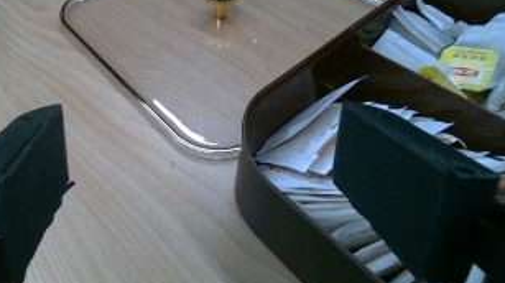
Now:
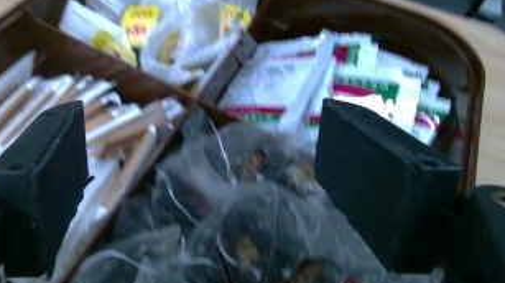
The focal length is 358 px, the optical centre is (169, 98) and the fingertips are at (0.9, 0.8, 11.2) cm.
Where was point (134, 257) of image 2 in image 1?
out of view
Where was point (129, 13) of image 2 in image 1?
[449, 52]
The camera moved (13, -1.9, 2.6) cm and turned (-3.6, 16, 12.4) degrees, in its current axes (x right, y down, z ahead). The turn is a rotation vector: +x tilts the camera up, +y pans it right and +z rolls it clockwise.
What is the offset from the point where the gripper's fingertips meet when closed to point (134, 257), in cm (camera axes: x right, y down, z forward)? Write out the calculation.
In image 1: out of view, so can't triangulate
Estimated depth ≈ 14.2 cm
Right of the camera = (x - centre x) · depth / focal length = (134 - 169) · 14.2 / 358 = -1.4 cm
Down from the camera = (y - centre y) · depth / focal length = (257 - 98) · 14.2 / 358 = 6.3 cm
From the fingertips = (right, down, depth) - fingertips = (-1.4, 6.3, 14.2) - (0.9, 0.8, 11.2) = (-2.3, 5.5, 3.0) cm
Between the fingers? no
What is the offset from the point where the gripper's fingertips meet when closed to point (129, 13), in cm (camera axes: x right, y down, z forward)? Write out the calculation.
In image 1: (449, 52)
Lens distortion: small
With the camera's turn undone = (449, 52) rotated by (3.6, -16, -12.4) degrees = (301, -4)
Parallax in x = 301 - 129 = 172 px
Pixels from centre = 301 - 169 = 132 px
Depth = (focal length · move right - pixels from centre · move ahead) / parallax = (358 · 13 - 132 · 2.6) / 172 = (4654 - 343.2) / 172 = 4310.8 / 172 = 25.1 cm
Right of the camera = (x - centre x) · depth / focal length = (129 - 169) · 25.1 / 358 = -2.8 cm
Down from the camera = (y - centre y) · depth / focal length = (13 - 98) · 25.1 / 358 = -6.0 cm
From the fingertips = (right, down, depth) - fingertips = (-2.8, -6.0, 25.1) - (0.9, 0.8, 11.2) = (-3.7, -6.8, 13.9) cm
Between the fingers? no
